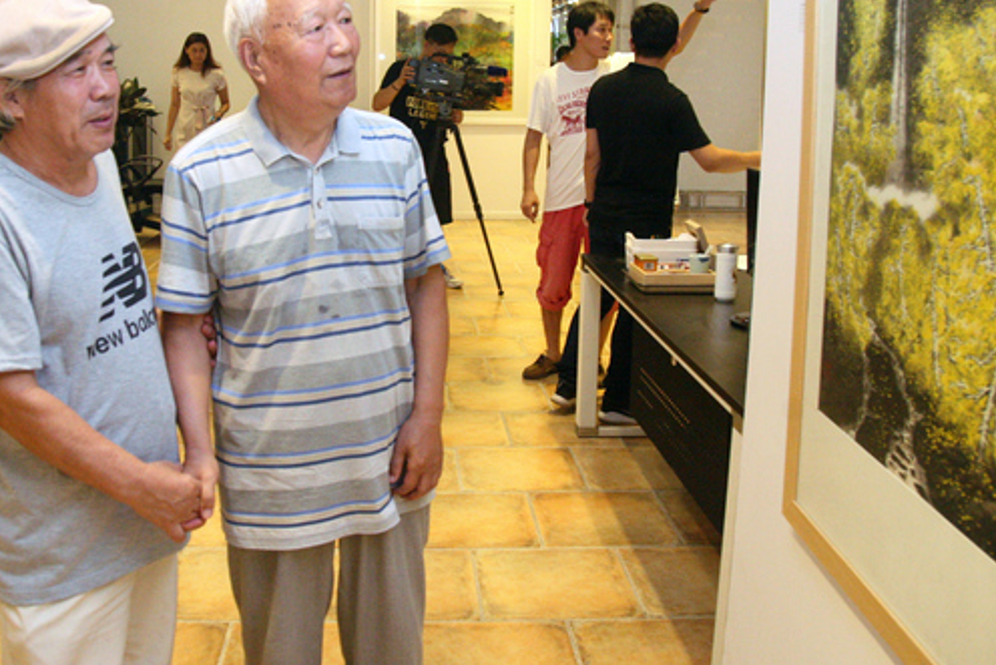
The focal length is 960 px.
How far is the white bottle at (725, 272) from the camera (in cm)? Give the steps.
Edges: (726, 243), (724, 302)
Actual size ≈ 20.1 cm
Size in the image = √((726 − 724)² + (302 − 243)²) = 59 px
Distance = focal length × actual size / size in the image = 960 × 20.1 / 59 = 327.1 cm
